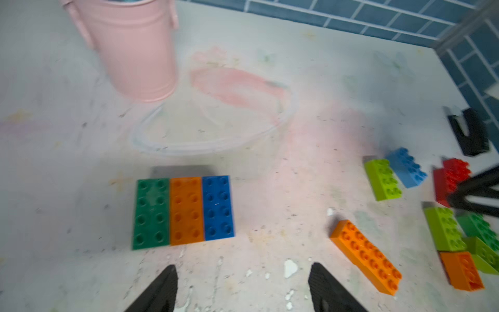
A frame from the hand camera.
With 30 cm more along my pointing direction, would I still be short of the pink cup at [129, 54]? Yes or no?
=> no
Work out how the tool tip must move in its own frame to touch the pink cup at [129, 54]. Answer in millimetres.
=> 127 mm to the left / 105 mm up / 164 mm forward
